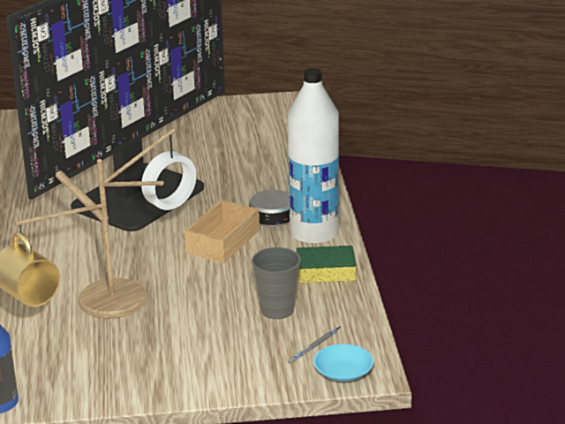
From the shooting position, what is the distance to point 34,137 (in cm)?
234.7

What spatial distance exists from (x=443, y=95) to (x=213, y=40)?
207.7 cm

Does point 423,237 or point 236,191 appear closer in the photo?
point 236,191

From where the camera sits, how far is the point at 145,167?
272.2cm

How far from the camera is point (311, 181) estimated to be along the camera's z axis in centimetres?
241.4

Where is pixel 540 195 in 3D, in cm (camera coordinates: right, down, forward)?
(84.3, -5.3, 454.7)

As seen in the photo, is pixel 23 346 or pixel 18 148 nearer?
pixel 23 346

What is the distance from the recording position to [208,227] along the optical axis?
249.7 cm

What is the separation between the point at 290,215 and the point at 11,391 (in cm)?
64.9

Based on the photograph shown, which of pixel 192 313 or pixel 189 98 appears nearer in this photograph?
pixel 192 313

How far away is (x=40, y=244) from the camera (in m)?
2.49

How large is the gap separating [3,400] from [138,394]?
0.20 m

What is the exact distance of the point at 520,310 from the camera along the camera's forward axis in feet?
12.98

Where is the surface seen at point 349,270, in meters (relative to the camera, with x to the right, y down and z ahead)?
(0.112, 0.099, 2.348)

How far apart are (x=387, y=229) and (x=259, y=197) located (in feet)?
6.11

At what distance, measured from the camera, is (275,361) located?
215.8 centimetres

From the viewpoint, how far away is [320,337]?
2199 mm
